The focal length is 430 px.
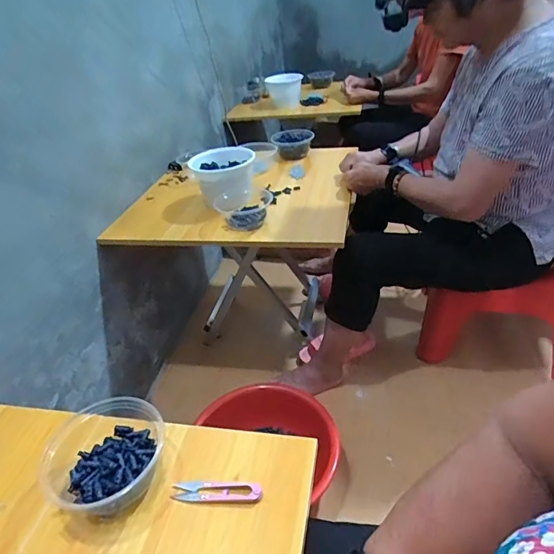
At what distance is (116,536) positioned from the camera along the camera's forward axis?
459mm

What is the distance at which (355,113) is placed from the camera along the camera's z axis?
69.64 inches

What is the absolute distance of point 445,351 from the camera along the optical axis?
4.014 ft

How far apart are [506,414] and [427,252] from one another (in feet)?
2.460

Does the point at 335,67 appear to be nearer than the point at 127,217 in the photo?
No

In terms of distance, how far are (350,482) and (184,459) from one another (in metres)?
0.627

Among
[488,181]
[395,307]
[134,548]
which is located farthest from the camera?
[395,307]

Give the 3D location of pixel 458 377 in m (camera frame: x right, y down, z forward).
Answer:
(0.515, 0.285, 1.220)

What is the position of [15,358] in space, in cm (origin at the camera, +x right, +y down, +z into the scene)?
(-50.4, 15.8, 82.8)

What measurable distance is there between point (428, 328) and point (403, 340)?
0.339 ft

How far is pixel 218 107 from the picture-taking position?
1.703 m

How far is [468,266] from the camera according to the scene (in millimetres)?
1008

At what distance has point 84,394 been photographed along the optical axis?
101.4 centimetres

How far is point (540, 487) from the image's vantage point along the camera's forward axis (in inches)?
11.25

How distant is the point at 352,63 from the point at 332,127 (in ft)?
2.911

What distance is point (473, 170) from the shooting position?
0.863 m

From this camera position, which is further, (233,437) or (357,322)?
(357,322)

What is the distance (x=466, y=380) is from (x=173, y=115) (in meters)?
1.175

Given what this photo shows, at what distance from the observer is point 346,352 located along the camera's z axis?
1260mm

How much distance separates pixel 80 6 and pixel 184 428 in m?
1.023

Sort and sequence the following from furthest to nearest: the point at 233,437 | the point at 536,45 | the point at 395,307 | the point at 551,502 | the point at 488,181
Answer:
the point at 395,307 > the point at 488,181 > the point at 536,45 > the point at 233,437 > the point at 551,502

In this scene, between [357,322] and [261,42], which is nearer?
[357,322]

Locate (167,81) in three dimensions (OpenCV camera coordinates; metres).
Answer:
(-0.330, -0.589, 1.296)
